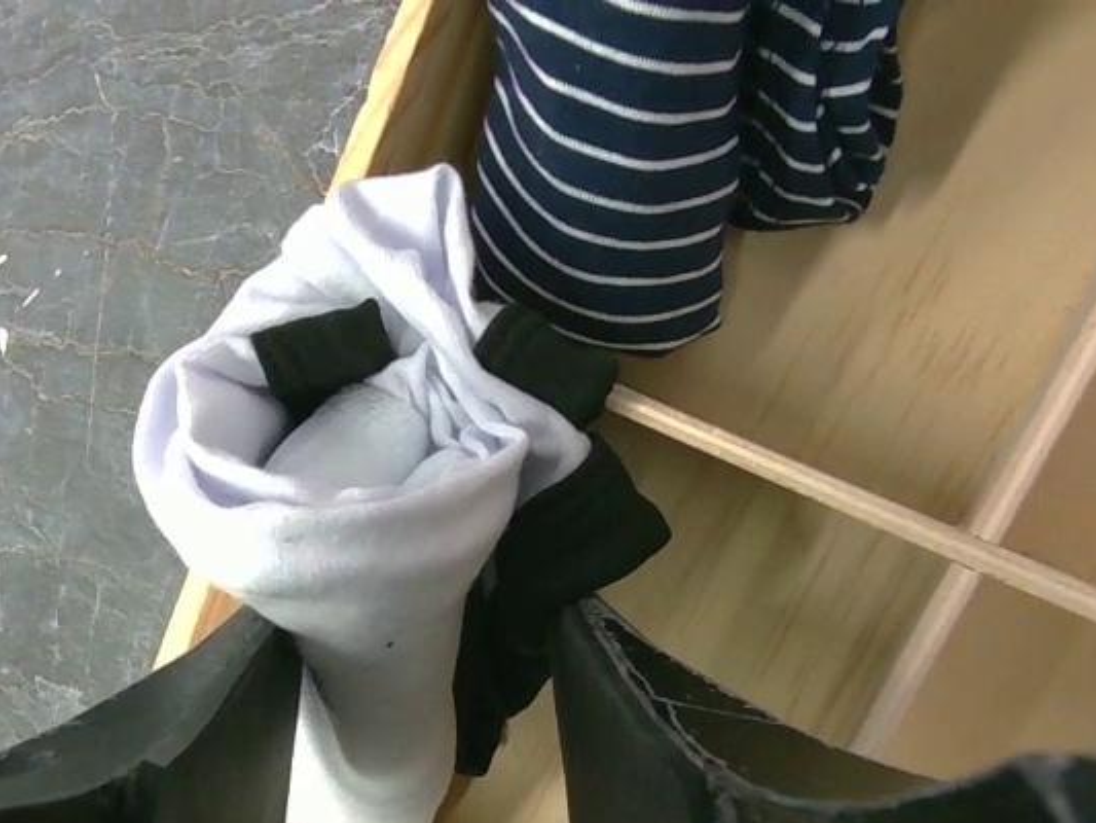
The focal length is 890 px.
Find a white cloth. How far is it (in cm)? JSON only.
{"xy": [346, 550], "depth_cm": 10.8}
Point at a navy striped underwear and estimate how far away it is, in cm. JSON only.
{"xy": [691, 114], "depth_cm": 12.8}
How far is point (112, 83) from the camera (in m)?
0.252
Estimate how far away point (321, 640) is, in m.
0.119
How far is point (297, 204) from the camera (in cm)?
22.0
